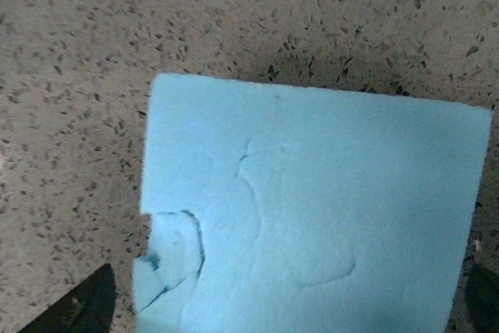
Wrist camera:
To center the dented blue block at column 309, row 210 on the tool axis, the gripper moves 0.3 cm to the right and 2.6 cm up.
